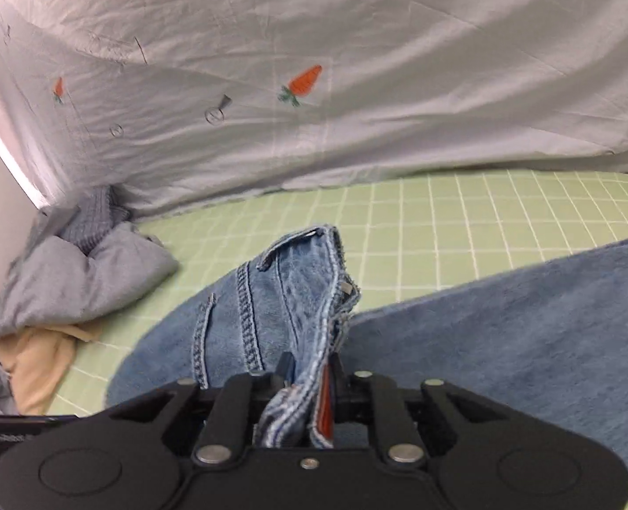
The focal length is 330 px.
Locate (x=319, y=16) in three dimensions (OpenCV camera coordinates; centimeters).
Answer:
(0.7, -29.7, 33.1)

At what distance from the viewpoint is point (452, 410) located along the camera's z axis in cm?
6.8

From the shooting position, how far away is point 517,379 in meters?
0.192

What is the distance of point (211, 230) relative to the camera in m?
0.468

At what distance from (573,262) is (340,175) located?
1.052ft

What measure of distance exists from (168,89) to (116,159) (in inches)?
7.46

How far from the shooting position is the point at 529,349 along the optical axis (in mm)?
204

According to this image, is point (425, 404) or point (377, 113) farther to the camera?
point (377, 113)

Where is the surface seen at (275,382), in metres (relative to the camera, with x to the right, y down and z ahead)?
(-0.012, 0.040, 0.098)

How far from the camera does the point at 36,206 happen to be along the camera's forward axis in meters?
0.582

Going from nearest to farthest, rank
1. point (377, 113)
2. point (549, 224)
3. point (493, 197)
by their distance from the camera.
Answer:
point (549, 224) < point (493, 197) < point (377, 113)

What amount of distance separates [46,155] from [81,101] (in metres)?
0.236

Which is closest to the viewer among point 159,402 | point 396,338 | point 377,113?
point 159,402

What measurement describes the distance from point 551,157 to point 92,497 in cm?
51.2

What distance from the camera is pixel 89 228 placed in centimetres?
49.0

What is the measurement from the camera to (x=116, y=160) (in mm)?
517

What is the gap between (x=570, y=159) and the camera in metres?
0.347

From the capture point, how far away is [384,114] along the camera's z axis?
0.406 m

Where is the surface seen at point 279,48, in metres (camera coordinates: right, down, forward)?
(-0.045, -0.274, 0.371)

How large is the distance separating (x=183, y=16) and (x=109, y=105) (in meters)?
0.204

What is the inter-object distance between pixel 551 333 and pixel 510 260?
0.100m

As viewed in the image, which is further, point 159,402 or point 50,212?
point 50,212

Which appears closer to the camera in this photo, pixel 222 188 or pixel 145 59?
pixel 145 59
